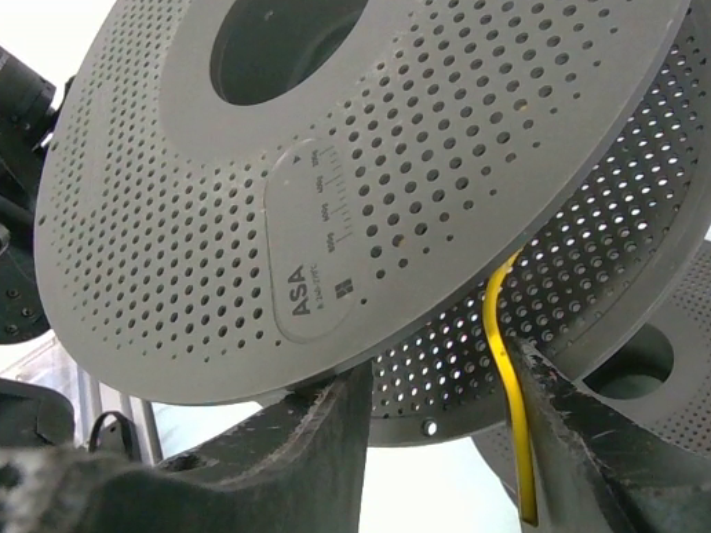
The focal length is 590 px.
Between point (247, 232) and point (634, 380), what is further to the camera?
point (634, 380)

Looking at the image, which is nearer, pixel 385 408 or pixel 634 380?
pixel 385 408

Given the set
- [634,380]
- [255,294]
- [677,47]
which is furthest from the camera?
[634,380]

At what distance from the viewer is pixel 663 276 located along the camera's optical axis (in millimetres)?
122

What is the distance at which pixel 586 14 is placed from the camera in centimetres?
10.1

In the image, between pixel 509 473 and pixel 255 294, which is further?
pixel 509 473

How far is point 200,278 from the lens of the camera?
0.129m

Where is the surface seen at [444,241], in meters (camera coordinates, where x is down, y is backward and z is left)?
(-0.004, -0.097, -0.015)

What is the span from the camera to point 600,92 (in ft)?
0.306

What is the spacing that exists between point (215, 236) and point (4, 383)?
1.221ft

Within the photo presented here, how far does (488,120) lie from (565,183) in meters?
0.019

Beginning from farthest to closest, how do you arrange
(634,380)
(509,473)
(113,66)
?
1. (634,380)
2. (509,473)
3. (113,66)

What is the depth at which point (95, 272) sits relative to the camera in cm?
15.4

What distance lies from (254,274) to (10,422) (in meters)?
0.375

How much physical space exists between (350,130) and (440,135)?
2.1cm

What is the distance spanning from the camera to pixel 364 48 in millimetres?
127

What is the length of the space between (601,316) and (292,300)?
68 millimetres

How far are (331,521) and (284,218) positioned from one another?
0.058 meters

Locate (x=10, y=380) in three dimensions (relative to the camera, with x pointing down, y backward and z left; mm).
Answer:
(78, -434, 232)

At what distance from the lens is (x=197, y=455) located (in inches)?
3.12

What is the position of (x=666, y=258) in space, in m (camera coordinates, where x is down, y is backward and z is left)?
(-0.002, -0.123, -0.068)

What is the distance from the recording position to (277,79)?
176 millimetres

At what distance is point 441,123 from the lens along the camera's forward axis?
0.107 metres
